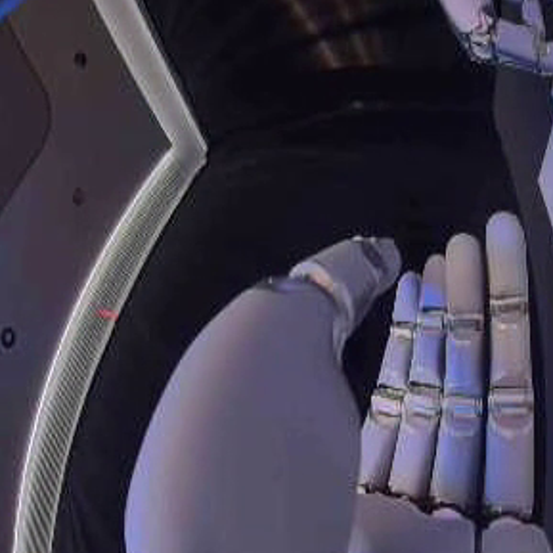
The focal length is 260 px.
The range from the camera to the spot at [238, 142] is 165 centimetres.
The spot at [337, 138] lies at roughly 109 centimetres from the camera.
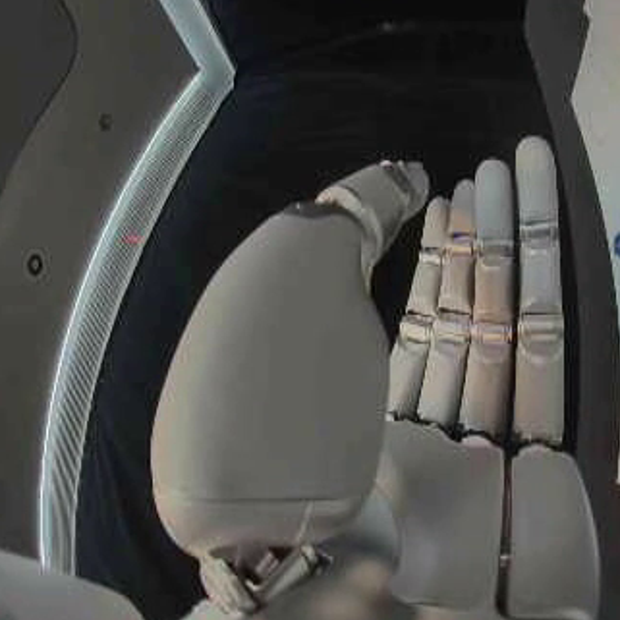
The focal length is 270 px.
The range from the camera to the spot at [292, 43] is 118 centimetres.
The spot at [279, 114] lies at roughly 104 centimetres from the camera.
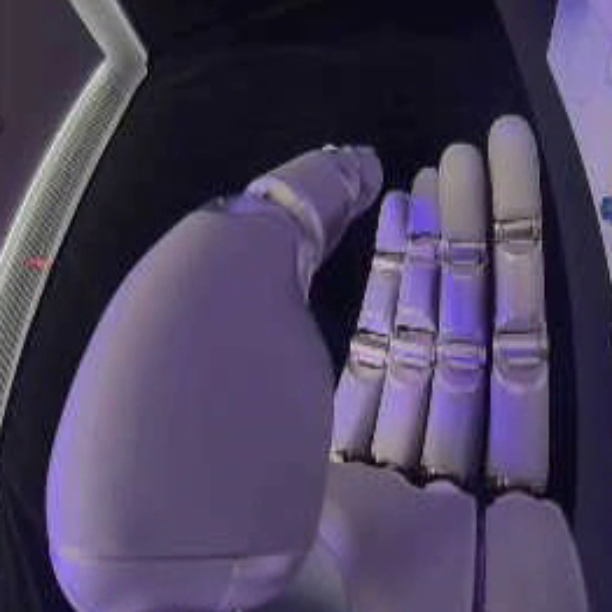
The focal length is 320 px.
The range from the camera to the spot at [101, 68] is 127 centimetres.
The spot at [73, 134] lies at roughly 117 centimetres from the camera.
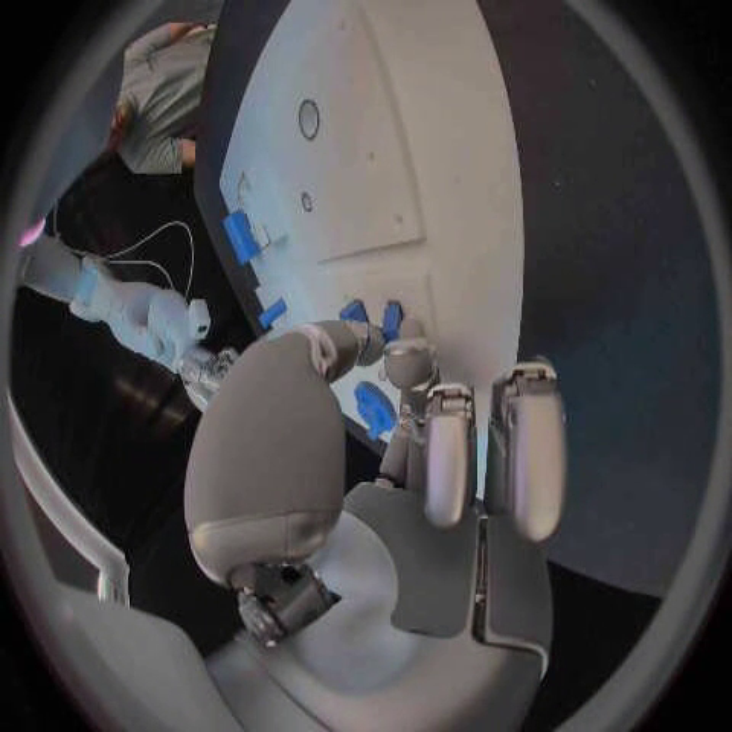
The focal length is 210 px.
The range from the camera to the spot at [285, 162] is 13 centimetres.
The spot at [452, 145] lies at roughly 7 centimetres from the camera.
